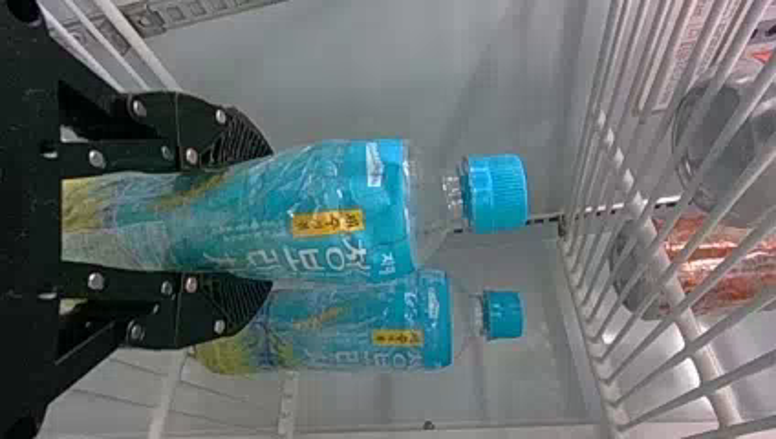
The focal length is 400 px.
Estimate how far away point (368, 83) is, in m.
0.277
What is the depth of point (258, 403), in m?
0.358
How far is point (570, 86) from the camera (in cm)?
27.8
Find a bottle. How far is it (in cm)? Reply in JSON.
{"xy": [337, 211], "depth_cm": 11.6}
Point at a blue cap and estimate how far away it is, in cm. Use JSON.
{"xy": [495, 183], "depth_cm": 12.6}
